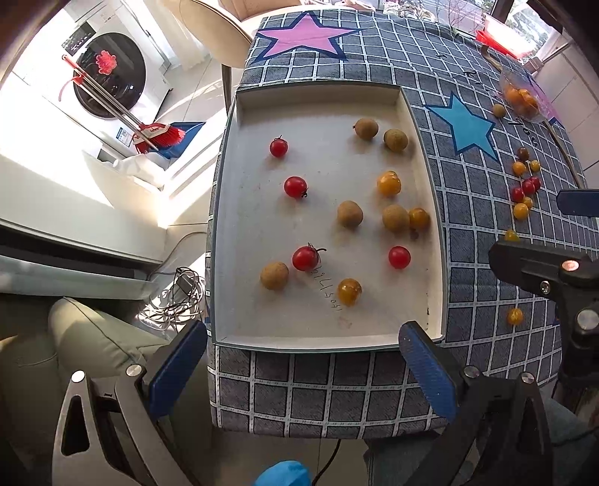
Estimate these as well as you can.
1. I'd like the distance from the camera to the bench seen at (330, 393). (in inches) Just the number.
8.1
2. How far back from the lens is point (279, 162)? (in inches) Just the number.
9.6
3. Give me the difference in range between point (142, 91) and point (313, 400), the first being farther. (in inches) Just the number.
21.5
